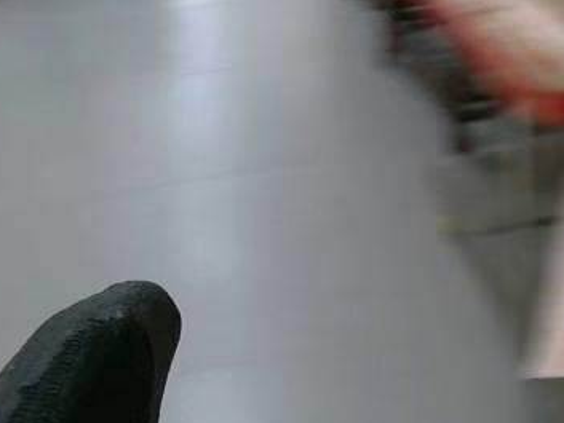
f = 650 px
**Question:** which of the point at (548, 59) and the point at (136, 321) does the camera see from farther away
**Answer:** The point at (548, 59).

**Question:** Find out if the point at (117, 351) is farther than 60 millimetres from the camera
**Answer:** Yes.

**Question:** how far away is the point at (163, 308) from the camera in this shot
**Answer:** 95 millimetres.

**Question:** Estimate depth: the point at (106, 371).
**Answer:** 77 millimetres.

**Question:** is the point at (79, 345) further away than 100 millimetres from cam
**Answer:** No.

**Question:** Kindly provide the distance between the point at (117, 351) and the point at (79, 345).
**Answer:** 5 millimetres.

